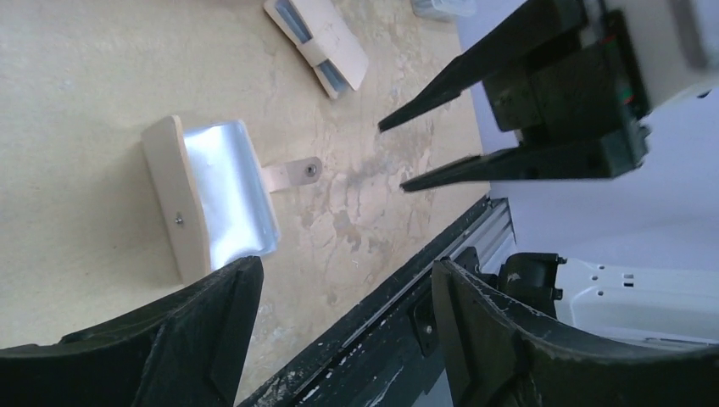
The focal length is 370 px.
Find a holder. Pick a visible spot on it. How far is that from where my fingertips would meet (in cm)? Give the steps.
Where the fingertips would meet: at (346, 265), depth ≈ 14.8 cm
Holder: at (212, 199), depth ≈ 23.6 cm
Ahead = object depth − fingertip depth = 23.6 − 14.8 = 8.8 cm
Right of the fingertips ≈ -9.1 cm
Down from the fingertips ≈ -2.8 cm
Total distance = √(ahead² + right² + down²) = √(8.8² + (-9.1)² + (-2.8)²) = 13.0 cm
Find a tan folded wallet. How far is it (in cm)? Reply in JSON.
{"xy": [318, 42], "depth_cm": 32.1}
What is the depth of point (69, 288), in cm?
20.1
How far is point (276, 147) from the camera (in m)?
0.318
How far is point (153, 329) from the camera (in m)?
0.076
